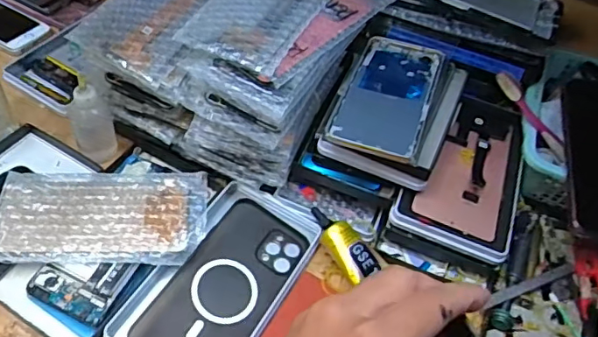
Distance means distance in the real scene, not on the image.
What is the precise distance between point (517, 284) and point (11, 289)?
0.41 meters

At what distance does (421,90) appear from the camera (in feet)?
1.59

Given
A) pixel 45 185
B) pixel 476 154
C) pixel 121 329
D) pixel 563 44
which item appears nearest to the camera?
pixel 121 329

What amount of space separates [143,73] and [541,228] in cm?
38.3

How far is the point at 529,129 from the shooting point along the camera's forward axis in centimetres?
48.9

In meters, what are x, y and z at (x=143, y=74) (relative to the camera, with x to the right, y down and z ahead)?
(-0.127, -0.077, 0.426)

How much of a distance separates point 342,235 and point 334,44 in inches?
6.39

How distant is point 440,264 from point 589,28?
28.6 centimetres

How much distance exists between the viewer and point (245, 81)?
0.41 meters

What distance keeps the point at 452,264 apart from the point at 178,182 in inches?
9.93

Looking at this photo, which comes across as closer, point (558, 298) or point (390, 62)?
point (558, 298)

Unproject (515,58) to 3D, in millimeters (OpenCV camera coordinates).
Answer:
(211, -108, 527)

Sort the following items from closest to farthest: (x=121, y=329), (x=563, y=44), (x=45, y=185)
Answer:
(x=121, y=329)
(x=45, y=185)
(x=563, y=44)

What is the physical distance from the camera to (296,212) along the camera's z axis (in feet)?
1.59

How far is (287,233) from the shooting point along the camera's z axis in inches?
18.85

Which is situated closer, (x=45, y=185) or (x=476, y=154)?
(x=45, y=185)

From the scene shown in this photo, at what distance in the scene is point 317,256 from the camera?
18.72 inches

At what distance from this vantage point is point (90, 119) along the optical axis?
0.47 meters

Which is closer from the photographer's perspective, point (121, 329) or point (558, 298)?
point (121, 329)

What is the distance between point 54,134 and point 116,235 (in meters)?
0.16

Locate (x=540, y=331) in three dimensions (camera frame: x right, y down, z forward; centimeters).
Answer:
(19.6, 13.2, 44.6)

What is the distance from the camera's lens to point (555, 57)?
56.2 centimetres

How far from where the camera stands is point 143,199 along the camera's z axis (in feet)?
1.49
